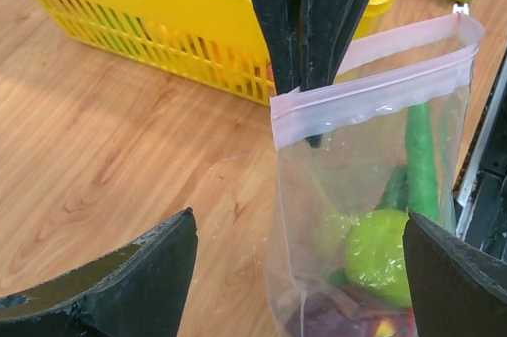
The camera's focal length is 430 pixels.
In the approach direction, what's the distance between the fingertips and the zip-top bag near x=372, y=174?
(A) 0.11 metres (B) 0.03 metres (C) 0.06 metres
(B) 0.03 metres
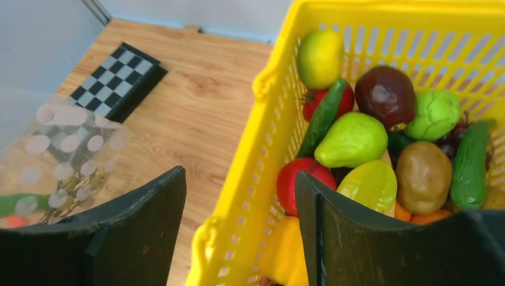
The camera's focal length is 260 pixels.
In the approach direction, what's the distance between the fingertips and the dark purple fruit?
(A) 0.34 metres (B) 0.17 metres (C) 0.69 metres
(B) 0.17 metres
